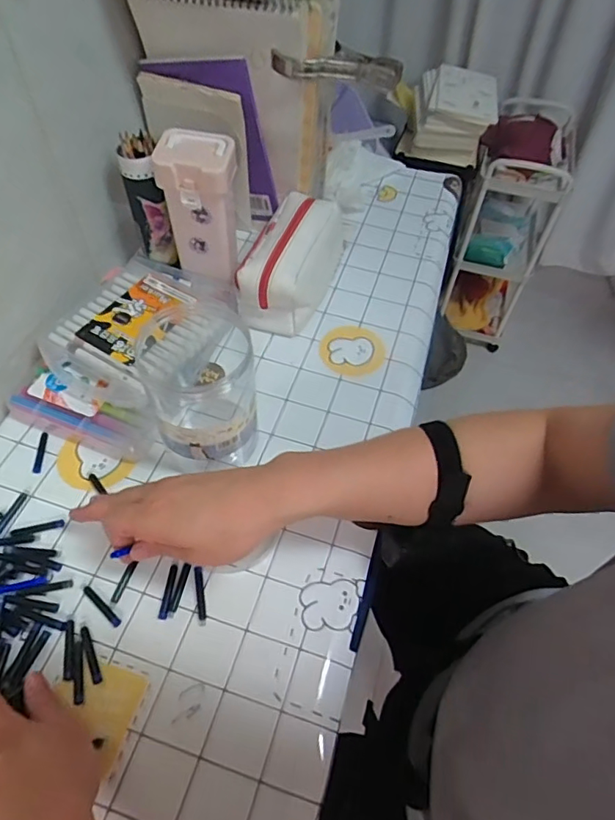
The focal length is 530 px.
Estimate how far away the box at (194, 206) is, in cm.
62.5
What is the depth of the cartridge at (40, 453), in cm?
53.5
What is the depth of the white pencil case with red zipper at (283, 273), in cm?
66.9
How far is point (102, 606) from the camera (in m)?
0.451
